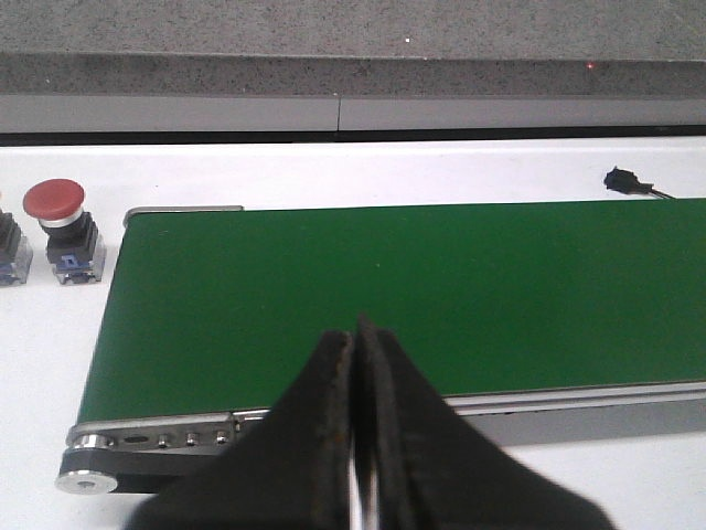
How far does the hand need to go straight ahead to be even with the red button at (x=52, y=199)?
About 10.2 in
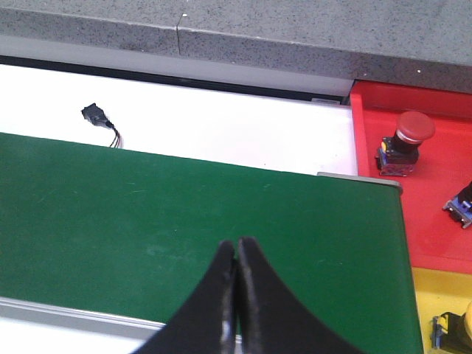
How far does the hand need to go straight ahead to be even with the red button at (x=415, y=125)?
About 10.0 in
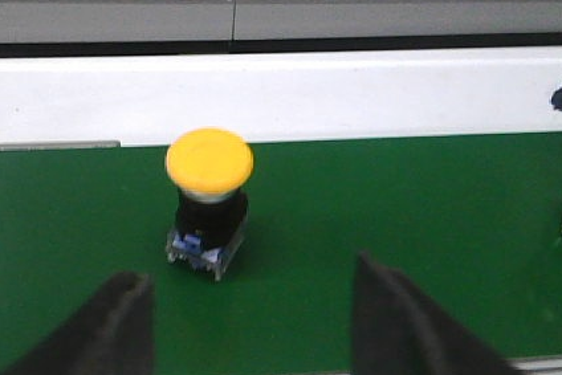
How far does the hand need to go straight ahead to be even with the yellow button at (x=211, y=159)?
About 7.0 in
